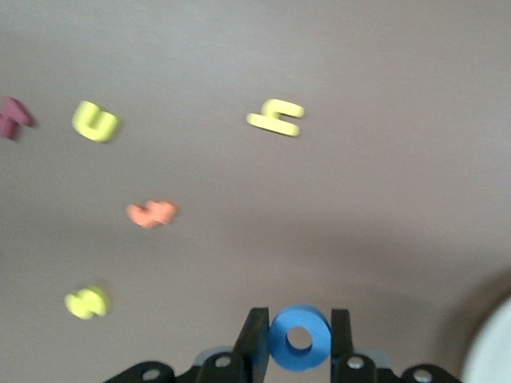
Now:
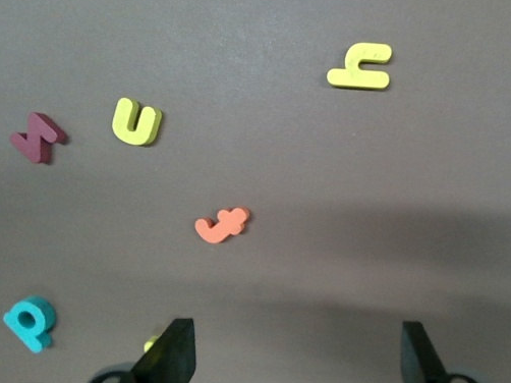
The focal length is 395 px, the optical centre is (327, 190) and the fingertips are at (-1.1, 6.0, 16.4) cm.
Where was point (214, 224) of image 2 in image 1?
[143, 210]
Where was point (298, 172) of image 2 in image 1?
[219, 183]
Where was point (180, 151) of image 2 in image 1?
[128, 151]
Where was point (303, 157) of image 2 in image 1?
[225, 172]
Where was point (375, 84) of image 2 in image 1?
[285, 131]
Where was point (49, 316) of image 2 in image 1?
out of view
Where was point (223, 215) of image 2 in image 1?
[152, 205]
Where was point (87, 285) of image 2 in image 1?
[27, 242]
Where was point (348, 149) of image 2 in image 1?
[259, 173]
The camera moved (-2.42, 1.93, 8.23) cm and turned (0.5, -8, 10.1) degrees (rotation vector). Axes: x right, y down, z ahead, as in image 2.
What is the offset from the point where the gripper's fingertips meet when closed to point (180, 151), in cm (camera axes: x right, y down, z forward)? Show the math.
Match in image 1: (128, 151)
Lens distortion: small
With the camera's turn undone = (128, 151) rotated by (-0.5, 8, -10.1) degrees = (190, 185)
Disparity in y = 185 - 151 = 34 px
Pixels from centre = 185 - 190 = -5 px
Depth = (focal length * move down - pixels from centre * move ahead) / disparity = (395 * 1.93 - (-5) * 8.23) / 34 = (762.35 - (-41.15)) / 34 = 803.5 / 34 = 23.6 cm
Right of the camera = (x - centre x) * depth / focal length = (180 - 327) * 23.6 / 395 = -8.8 cm
Down from the camera = (y - centre y) * depth / focal length = (151 - 190) * 23.6 / 395 = -2.3 cm
From the fingertips = (right, down, depth) - fingertips = (-8.8, -2.3, 23.6) - (-1.1, 6.0, 16.4) = (-7.7, -8.3, 7.2) cm
Between the fingers? no
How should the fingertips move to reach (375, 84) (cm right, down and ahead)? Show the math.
Match in image 1: (285, 131)
Lens distortion: small
With the camera's turn undone = (285, 131) rotated by (-0.5, 8, -10.1) degrees = (331, 138)
Disparity in y = 138 - 84 = 54 px
Pixels from centre = 138 - 190 = -52 px
Depth = (focal length * move down - pixels from centre * move ahead) / disparity = (395 * 1.93 - (-52) * 8.23) / 54 = (762.35 - (-427.96)) / 54 = 1190.31 / 54 = 22.0 cm
Right of the camera = (x - centre x) * depth / focal length = (375 - 327) * 22.0 / 395 = 2.7 cm
Down from the camera = (y - centre y) * depth / focal length = (84 - 190) * 22.0 / 395 = -5.9 cm
From the fingertips = (right, down, depth) - fingertips = (2.7, -5.9, 22.0) - (-1.1, 6.0, 16.4) = (3.8, -11.9, 5.6) cm
Between the fingers? no
